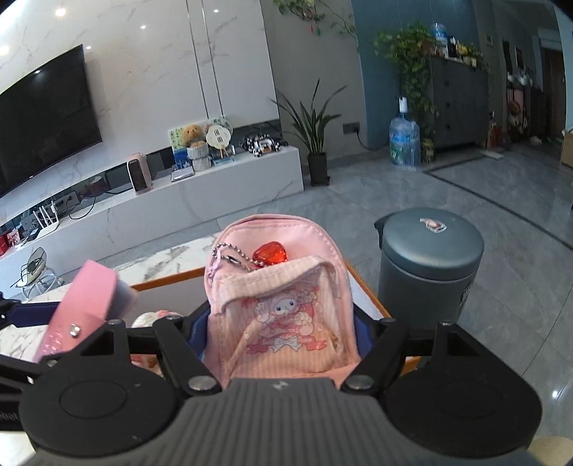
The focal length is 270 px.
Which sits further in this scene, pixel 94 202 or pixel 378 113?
pixel 378 113

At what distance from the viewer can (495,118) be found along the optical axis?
2283 mm

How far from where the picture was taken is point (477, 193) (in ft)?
4.83

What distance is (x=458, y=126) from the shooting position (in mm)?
1996

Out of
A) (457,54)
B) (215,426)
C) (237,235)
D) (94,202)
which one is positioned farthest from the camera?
(457,54)

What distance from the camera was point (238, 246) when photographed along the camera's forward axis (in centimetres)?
13.9

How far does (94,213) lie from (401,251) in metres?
1.62

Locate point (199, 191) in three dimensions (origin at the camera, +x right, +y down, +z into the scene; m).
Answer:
(-0.497, -0.303, 1.538)

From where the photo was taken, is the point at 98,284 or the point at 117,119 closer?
the point at 98,284

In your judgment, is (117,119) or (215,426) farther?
(117,119)

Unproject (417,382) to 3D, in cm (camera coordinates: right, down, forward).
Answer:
(3.3, 3.5, 5.4)

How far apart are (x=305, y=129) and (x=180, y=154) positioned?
2.811 ft

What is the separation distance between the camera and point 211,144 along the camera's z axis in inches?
61.55

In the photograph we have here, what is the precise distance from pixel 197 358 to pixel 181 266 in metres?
0.52

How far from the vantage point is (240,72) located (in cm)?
150.8

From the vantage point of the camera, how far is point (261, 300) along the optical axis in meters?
0.11

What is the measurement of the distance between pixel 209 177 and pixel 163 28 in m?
1.07

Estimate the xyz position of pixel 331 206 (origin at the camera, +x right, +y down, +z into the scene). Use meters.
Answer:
(0.287, -0.212, 1.574)

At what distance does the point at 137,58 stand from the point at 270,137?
1069 millimetres

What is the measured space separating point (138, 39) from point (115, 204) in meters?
1.07

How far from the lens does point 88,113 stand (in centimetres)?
116.4

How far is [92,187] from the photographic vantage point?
147.5 centimetres

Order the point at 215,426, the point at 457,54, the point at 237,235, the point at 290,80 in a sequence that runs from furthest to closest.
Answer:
1. the point at 457,54
2. the point at 290,80
3. the point at 237,235
4. the point at 215,426
